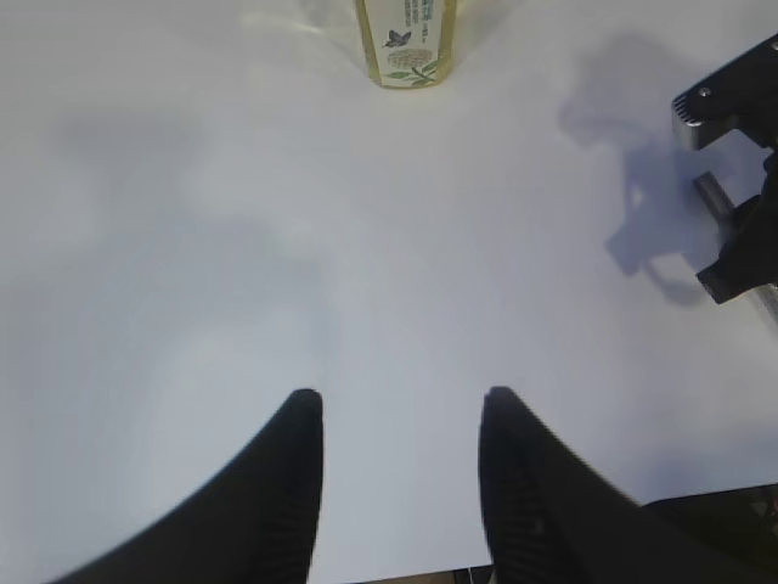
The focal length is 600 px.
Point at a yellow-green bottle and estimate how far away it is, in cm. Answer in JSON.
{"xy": [406, 33], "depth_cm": 35.4}
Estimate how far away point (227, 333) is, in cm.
41.2
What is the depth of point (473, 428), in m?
0.40
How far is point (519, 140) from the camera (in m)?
0.42
